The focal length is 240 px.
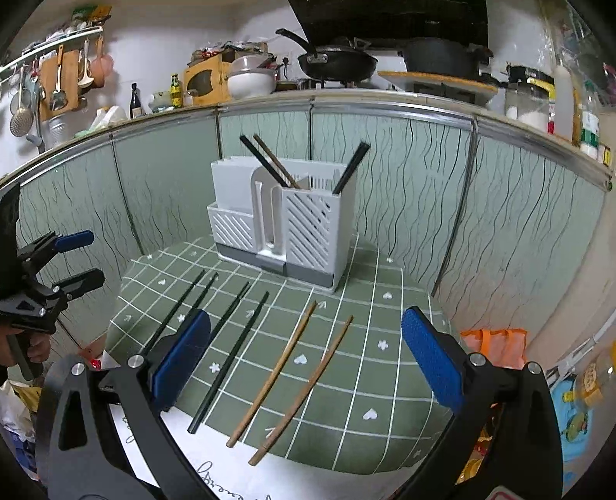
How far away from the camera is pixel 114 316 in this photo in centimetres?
30.0

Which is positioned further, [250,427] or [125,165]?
[125,165]

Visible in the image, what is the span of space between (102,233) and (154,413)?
32.99 inches

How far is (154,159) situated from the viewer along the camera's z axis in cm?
66.8

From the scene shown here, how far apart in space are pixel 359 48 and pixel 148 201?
957 millimetres

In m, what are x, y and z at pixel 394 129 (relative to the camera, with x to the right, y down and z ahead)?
(0.214, -0.297, 0.506)

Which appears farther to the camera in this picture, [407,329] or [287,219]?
[287,219]

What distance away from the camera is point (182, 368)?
0.075 metres

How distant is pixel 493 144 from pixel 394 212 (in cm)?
33.0

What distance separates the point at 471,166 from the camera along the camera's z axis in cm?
42.5

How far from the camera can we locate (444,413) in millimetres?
209

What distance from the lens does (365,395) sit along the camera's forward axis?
23.0 centimetres

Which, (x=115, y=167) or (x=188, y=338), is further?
(x=115, y=167)

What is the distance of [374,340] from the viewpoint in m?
0.296

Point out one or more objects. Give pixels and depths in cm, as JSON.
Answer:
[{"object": "white utensil holder", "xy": [284, 224], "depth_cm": 33.8}]

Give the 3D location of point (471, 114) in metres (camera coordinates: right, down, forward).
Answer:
(0.368, -0.301, 0.376)

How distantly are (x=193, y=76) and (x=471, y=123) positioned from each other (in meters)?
1.360

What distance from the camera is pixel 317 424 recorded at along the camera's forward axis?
8.01 inches
